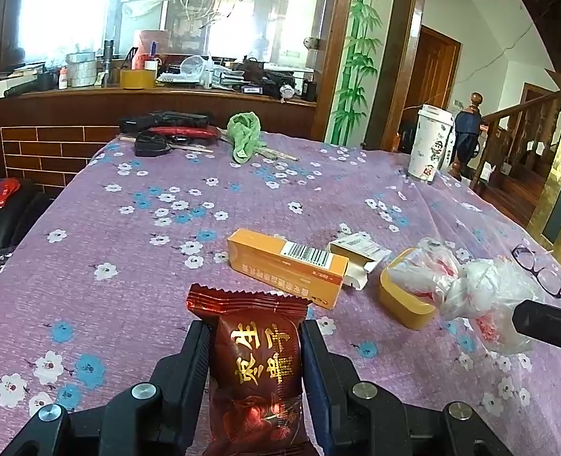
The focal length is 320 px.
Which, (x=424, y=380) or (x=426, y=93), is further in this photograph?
(x=426, y=93)

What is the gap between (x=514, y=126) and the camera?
2.500 m

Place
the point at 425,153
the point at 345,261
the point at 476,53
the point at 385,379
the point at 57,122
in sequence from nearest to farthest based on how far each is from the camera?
1. the point at 385,379
2. the point at 345,261
3. the point at 425,153
4. the point at 57,122
5. the point at 476,53

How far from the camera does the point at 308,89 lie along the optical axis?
3.056 ft

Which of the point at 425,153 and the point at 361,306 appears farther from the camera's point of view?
the point at 425,153

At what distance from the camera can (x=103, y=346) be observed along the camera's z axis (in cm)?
19.3

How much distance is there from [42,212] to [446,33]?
5.148 m

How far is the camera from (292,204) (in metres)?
0.444

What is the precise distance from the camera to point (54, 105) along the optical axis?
2.470 feet

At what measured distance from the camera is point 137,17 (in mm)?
822

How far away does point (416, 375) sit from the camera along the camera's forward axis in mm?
226

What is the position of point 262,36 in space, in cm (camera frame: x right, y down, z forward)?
(-4.7, -63.9, 93.3)

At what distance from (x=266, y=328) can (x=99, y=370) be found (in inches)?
5.84

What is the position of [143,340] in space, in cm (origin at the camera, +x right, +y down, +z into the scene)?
(-9.9, 8.2, 21.0)

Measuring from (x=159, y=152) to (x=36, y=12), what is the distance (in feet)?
3.281

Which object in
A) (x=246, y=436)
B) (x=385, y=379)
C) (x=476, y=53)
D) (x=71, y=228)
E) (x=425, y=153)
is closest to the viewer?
(x=246, y=436)

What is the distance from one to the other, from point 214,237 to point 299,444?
27.1 centimetres

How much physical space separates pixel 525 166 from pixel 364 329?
3558 mm

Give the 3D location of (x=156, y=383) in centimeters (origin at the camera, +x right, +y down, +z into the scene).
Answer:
(-3.4, 4.4, 7.8)

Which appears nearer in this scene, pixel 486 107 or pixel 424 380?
pixel 424 380

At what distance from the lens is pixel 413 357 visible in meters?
0.244

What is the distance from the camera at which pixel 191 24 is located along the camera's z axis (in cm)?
86.8

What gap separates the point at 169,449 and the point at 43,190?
1139mm
